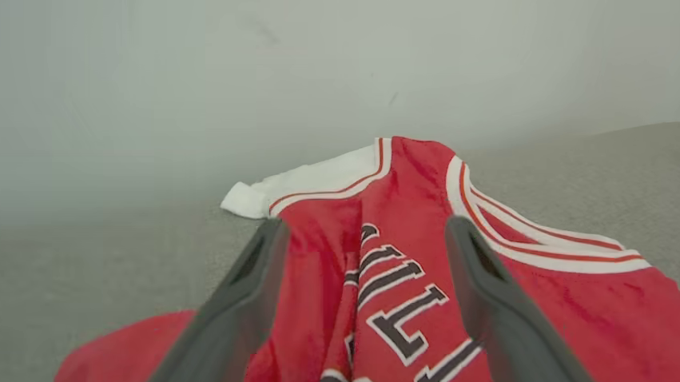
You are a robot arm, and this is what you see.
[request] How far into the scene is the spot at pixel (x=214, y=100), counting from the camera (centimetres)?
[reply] I'd estimate 43.9 cm.
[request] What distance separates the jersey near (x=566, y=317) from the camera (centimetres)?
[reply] 21.9 cm.
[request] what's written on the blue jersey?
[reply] the jersey is red, not blue; the letters i can make out look like "ill"
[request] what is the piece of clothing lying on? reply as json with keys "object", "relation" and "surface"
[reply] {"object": "jersey", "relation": "on", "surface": "grey surface"}
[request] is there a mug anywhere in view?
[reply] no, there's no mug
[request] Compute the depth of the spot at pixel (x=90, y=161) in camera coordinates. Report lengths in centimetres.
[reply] I'd say 43.4 cm.
